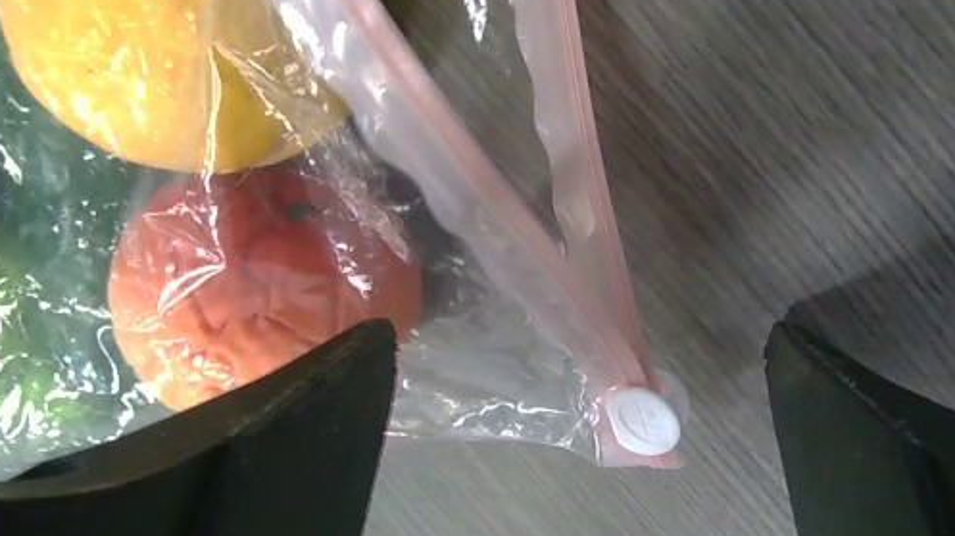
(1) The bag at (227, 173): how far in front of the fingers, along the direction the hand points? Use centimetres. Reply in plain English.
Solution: 2.2 centimetres from the fingertips.
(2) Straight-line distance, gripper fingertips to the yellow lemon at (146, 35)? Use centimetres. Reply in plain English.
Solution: 9.6 centimetres.
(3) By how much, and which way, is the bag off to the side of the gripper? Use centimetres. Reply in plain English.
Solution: 6.7 centimetres left to line up with the bag.
